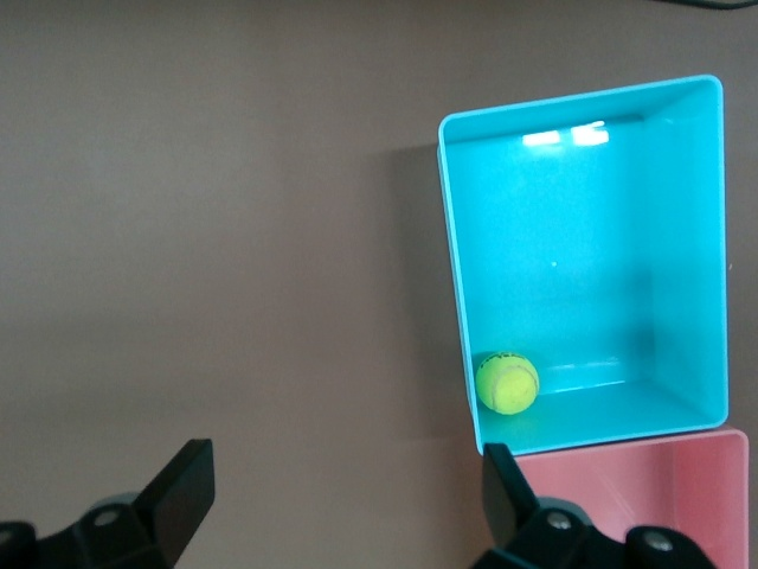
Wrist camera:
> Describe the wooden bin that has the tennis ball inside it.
The bin holding the tennis ball isn't wooden; it looks like smooth, shiny plastic.
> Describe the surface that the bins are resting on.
The bins rest on a plain, smooth, brownish-grey surface.
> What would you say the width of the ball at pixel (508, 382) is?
approx. 0.066 m
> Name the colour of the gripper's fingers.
Black
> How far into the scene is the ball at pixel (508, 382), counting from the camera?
approx. 0.471 m
